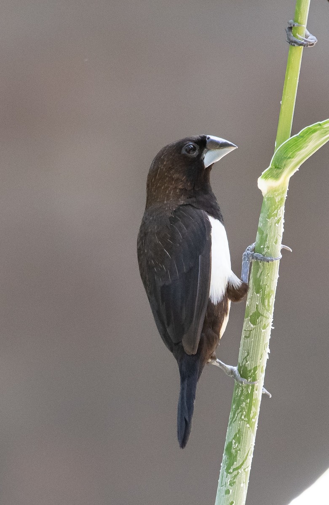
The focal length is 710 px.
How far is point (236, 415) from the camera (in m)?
0.21
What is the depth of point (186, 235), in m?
0.25
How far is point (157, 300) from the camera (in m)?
0.25
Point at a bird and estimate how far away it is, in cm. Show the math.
Location: (187, 261)
Edge pixels: (185, 139), (185, 445)
Apparent size = 445 - 139 = 306 px
True size ≈ 10.8 cm
Distance from the camera = focal length · true size / apparent size = 710 · 10.8 / 306 = 25.1 cm
